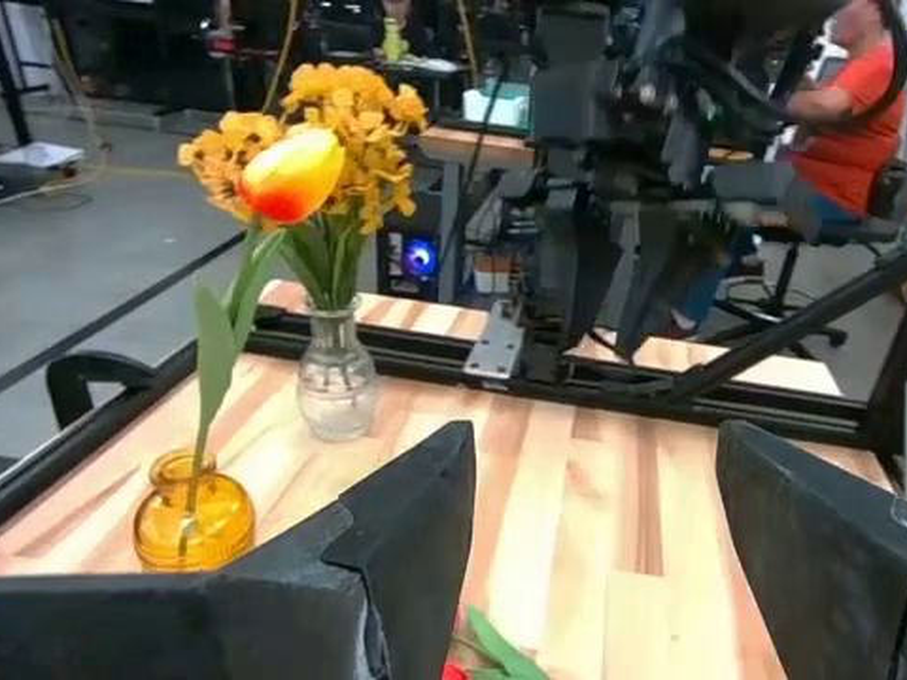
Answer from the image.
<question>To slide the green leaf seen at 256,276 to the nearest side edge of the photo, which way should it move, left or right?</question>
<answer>left</answer>
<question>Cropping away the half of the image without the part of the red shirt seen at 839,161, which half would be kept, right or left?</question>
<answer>right</answer>
